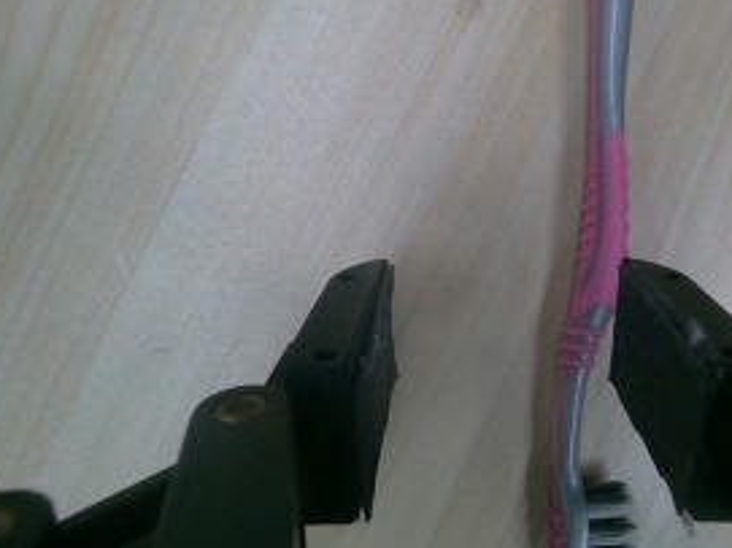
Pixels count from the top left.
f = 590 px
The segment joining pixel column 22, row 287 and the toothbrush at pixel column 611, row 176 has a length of 12.8 cm.
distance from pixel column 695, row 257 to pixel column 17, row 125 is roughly 15.2 cm
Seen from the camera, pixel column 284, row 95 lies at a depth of 13.0 cm.
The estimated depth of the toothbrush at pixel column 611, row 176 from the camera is 12.4 cm.
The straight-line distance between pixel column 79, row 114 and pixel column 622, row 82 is 11.8 cm.
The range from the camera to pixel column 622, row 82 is 12.7 cm.
